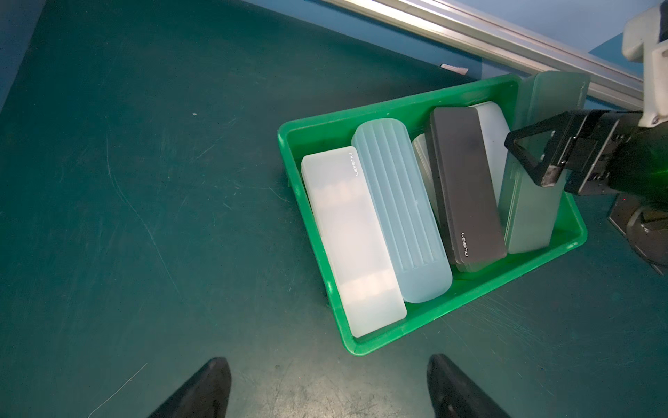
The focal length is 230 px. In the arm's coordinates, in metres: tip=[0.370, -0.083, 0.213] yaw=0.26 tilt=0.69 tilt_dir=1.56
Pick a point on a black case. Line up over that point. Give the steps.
Black case: at (467, 187)
Where the gripper would land: (297, 293)
Gap right in the picture ≈ 0.214 m
Gap up in the picture ≈ 0.122 m
Picture right, in the arm's axes = (cos(yaw), sin(yaw)) = (cos(0.26), sin(0.26)) = (0.966, 0.257)
Picture up, in the arm's axes = (-sin(yaw), cos(yaw)) = (-0.257, 0.966)
Move = gap right × picture right + gap up × picture up = 0.214 × (0.966, 0.257) + 0.122 × (-0.257, 0.966) = (0.175, 0.173) m
New position = tip + move = (0.370, -0.083) + (0.175, 0.173) = (0.545, 0.090) m
Distance to move = √(0.175² + 0.173²) = 0.246 m
Lined up before the move (within 0.02 m)? 0.246 ≥ 0.02, so no
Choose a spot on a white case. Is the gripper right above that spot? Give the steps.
White case: at (347, 235)
Where the gripper would land: (297, 293)
Gap right in the picture ≈ 0.049 m
Gap up in the picture ≈ 0.061 m
Picture right, in the arm's axes = (cos(yaw), sin(yaw)) = (cos(0.26), sin(0.26)) = (0.966, 0.257)
Picture up, in the arm's axes = (-sin(yaw), cos(yaw)) = (-0.257, 0.966)
Move = gap right × picture right + gap up × picture up = 0.049 × (0.966, 0.257) + 0.061 × (-0.257, 0.966) = (0.032, 0.072) m
New position = tip + move = (0.370, -0.083) + (0.032, 0.072) = (0.402, -0.011) m
Distance to move = √(0.032² + 0.072²) = 0.079 m
Lined up (within 0.02 m)? 0.079 ≥ 0.02, so no
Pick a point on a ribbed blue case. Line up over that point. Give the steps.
Ribbed blue case: at (397, 216)
Where the gripper would land: (297, 293)
Gap right in the picture ≈ 0.116 m
Gap up in the picture ≈ 0.084 m
Picture right, in the arm's axes = (cos(yaw), sin(yaw)) = (cos(0.26), sin(0.26)) = (0.966, 0.257)
Picture up, in the arm's axes = (-sin(yaw), cos(yaw)) = (-0.257, 0.966)
Move = gap right × picture right + gap up × picture up = 0.116 × (0.966, 0.257) + 0.084 × (-0.257, 0.966) = (0.090, 0.111) m
New position = tip + move = (0.370, -0.083) + (0.090, 0.111) = (0.460, 0.028) m
Distance to move = √(0.090² + 0.111²) = 0.143 m
Lined up before the move (within 0.02 m)? 0.143 ≥ 0.02, so no
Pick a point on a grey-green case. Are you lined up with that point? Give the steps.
Grey-green case: at (531, 216)
Where the gripper would land: (297, 293)
Gap right in the picture ≈ 0.293 m
Gap up in the picture ≈ 0.087 m
Picture right, in the arm's axes = (cos(yaw), sin(yaw)) = (cos(0.26), sin(0.26)) = (0.966, 0.257)
Picture up, in the arm's axes = (-sin(yaw), cos(yaw)) = (-0.257, 0.966)
Move = gap right × picture right + gap up × picture up = 0.293 × (0.966, 0.257) + 0.087 × (-0.257, 0.966) = (0.261, 0.159) m
New position = tip + move = (0.370, -0.083) + (0.261, 0.159) = (0.631, 0.076) m
Distance to move = √(0.261² + 0.159²) = 0.306 m
Lined up (within 0.02 m)? 0.306 ≥ 0.02, so no
